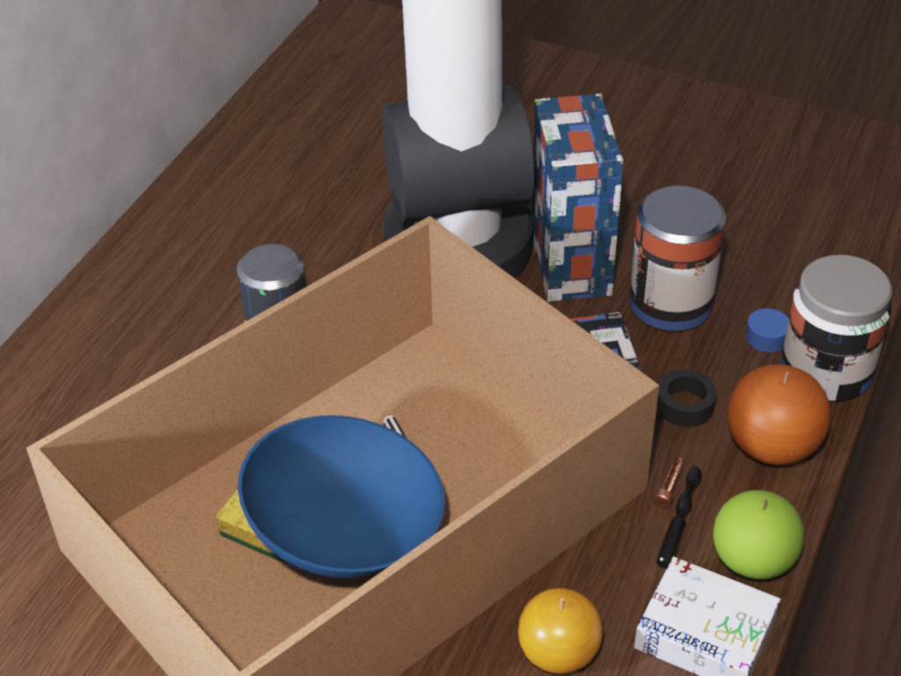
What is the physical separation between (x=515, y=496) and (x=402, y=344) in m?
0.292

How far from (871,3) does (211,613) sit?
2465mm

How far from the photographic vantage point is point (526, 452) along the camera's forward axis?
120.6 cm

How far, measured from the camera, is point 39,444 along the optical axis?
1.065 metres

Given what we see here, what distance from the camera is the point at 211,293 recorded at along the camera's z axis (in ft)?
4.431

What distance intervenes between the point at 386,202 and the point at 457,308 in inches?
8.44

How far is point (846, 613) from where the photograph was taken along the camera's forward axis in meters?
2.052

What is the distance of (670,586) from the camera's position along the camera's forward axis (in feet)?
3.547

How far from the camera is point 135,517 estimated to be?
1.166 meters

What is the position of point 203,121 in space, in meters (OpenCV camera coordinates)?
(-0.261, -0.229, 1.571)

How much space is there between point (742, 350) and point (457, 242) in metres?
0.273

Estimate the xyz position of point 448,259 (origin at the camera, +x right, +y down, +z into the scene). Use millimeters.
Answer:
(-2, -65, 1235)

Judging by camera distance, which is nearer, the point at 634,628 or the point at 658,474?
the point at 634,628

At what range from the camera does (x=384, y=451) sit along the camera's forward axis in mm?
1159

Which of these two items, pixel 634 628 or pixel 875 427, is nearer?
pixel 634 628

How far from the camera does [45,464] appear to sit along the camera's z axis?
3.452 feet

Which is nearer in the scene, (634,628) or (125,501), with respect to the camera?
(634,628)
